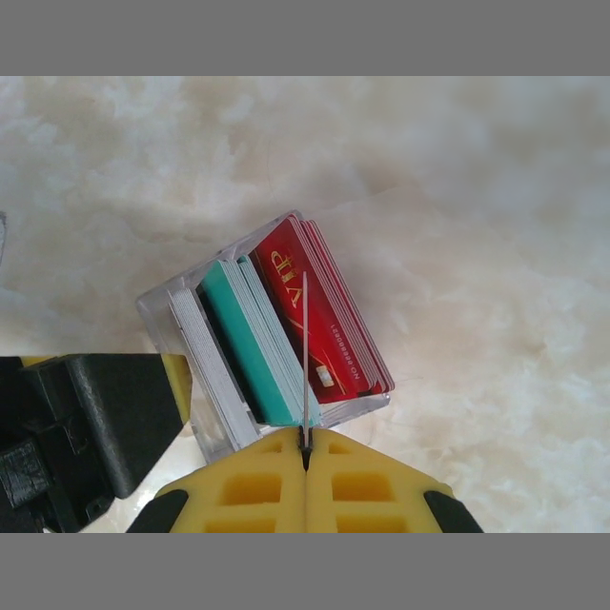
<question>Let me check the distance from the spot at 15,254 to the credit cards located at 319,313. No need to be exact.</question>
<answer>222 mm.</answer>
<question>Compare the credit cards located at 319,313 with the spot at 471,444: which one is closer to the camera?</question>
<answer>The credit cards located at 319,313.</answer>
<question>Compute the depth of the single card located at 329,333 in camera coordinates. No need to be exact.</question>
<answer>173 mm.</answer>
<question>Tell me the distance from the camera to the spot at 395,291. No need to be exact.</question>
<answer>239 mm.</answer>
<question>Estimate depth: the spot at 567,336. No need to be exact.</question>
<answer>233 mm.</answer>
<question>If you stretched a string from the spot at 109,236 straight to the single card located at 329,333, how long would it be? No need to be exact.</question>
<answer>172 mm.</answer>
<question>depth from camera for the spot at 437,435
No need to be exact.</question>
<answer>235 mm.</answer>
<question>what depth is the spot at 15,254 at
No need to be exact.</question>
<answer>252 mm.</answer>
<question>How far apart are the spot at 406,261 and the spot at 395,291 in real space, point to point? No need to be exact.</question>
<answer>21 mm.</answer>
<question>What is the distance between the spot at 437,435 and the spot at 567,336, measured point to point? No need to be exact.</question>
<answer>102 mm.</answer>
